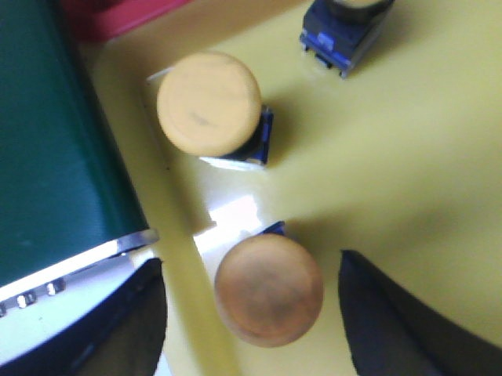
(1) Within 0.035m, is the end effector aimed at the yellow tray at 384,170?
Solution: no
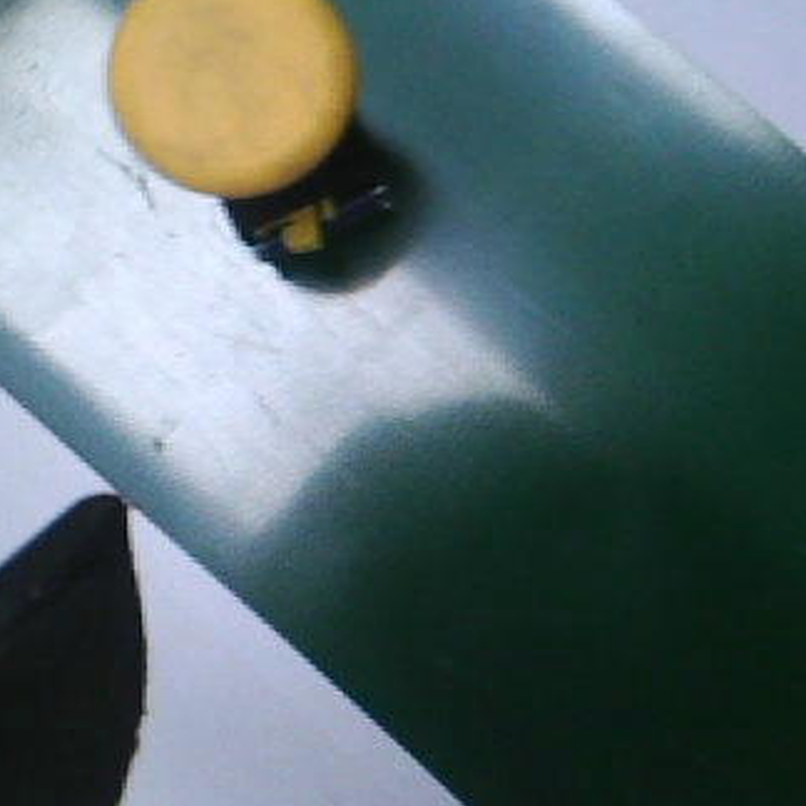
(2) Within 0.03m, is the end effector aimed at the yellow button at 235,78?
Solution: no
